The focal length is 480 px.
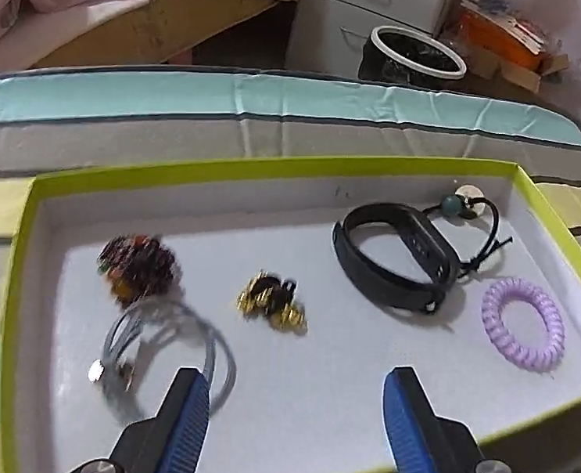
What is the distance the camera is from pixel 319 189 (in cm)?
25.4

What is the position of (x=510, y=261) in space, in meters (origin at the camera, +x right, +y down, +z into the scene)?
(0.130, 0.014, 0.264)

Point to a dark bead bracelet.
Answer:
[138,261]

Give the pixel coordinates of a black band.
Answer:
(396, 263)

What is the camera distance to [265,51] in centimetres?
142.1

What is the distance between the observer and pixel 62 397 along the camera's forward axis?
0.546 ft

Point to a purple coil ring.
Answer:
(524, 323)

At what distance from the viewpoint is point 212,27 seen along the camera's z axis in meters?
0.992

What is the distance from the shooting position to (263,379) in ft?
0.619

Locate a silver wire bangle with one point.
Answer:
(167,345)

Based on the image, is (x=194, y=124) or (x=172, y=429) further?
(x=194, y=124)

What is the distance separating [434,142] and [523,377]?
0.185 m

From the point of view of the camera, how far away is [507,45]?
1.240 m

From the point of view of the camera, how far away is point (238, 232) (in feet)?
0.786

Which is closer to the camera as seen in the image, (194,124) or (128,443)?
(128,443)

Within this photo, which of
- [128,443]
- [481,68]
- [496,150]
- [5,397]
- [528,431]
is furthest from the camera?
[481,68]

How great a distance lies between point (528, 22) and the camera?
1360 millimetres

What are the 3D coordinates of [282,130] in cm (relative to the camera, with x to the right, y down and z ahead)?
(-0.5, -6.9, 30.9)

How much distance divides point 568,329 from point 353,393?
13.8 cm

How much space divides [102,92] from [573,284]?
1.060 feet

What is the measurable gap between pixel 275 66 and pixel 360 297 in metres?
1.313
